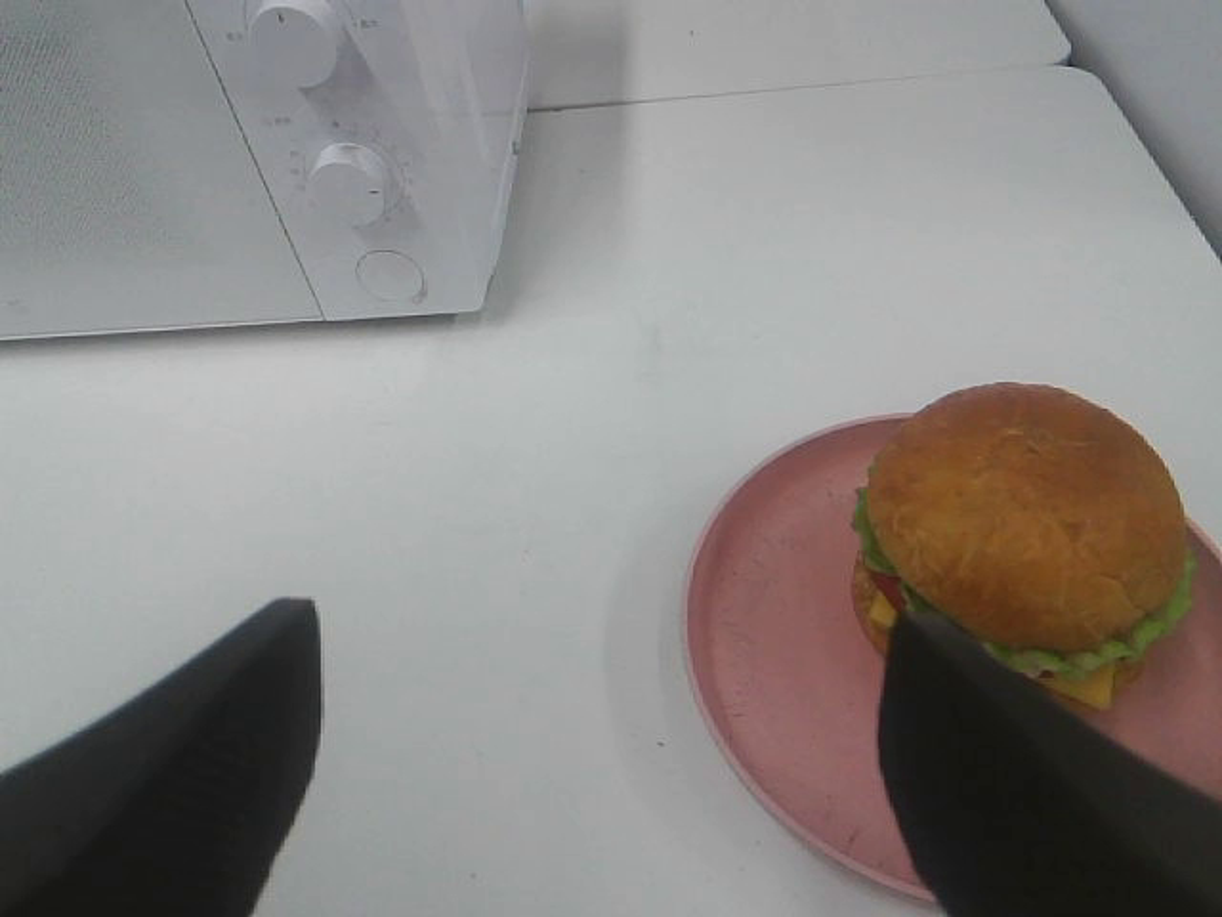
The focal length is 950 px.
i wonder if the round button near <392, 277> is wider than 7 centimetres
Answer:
Nope.
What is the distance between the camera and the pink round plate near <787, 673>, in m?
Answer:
Approximately 0.38 metres.
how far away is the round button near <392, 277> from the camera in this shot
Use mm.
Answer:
It's about 519 millimetres away.
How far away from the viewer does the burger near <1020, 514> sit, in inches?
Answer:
Around 12 inches.
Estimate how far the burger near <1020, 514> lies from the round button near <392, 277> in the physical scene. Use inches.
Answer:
approx 14 inches
